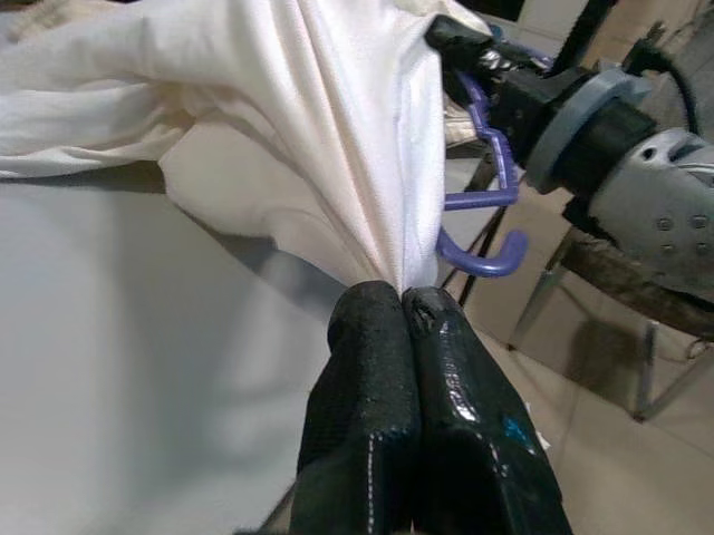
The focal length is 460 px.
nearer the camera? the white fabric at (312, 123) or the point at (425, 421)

point at (425, 421)

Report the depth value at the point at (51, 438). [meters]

0.178

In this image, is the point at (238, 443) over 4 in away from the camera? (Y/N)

Y

